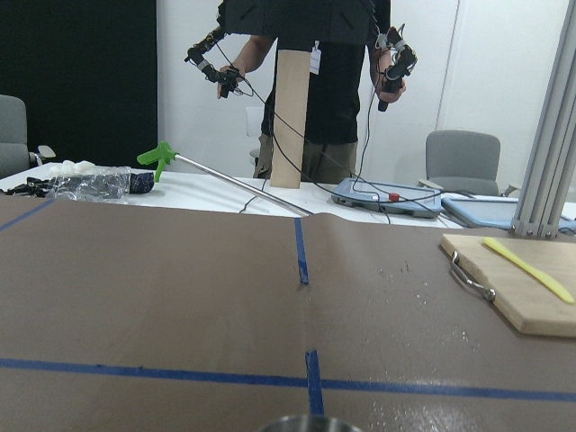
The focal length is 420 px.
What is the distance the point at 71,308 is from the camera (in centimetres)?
39.3

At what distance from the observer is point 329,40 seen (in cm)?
117.4

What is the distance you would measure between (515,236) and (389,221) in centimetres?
39.0

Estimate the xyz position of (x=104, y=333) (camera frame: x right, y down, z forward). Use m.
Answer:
(-0.158, 0.099, 0.361)

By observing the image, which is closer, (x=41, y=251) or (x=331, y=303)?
(x=331, y=303)

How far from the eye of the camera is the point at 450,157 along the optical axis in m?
2.267

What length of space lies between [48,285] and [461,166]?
224.4 centimetres

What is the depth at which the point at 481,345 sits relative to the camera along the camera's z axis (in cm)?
38.9

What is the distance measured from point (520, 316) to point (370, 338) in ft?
0.518

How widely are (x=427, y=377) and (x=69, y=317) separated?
316 millimetres

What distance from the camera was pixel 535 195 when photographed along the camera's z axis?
0.670 meters

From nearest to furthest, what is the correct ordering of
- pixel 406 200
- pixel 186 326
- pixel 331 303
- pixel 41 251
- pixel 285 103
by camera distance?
pixel 186 326, pixel 331 303, pixel 41 251, pixel 406 200, pixel 285 103

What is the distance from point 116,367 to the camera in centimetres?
32.2

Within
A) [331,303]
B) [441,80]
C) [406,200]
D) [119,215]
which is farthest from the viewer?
[441,80]

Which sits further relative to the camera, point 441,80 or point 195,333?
point 441,80

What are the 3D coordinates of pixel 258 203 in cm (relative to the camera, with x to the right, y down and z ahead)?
(-7.9, -3.9, 111.6)

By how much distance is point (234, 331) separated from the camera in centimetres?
37.9

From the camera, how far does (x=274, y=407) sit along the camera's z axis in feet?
0.973

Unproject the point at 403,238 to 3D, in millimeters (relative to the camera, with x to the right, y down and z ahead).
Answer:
(178, 30, 649)

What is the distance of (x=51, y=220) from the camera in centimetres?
60.2

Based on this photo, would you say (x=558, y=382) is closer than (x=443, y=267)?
Yes

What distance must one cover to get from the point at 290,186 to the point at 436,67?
1.685m

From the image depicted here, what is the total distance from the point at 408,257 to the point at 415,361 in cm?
23.2
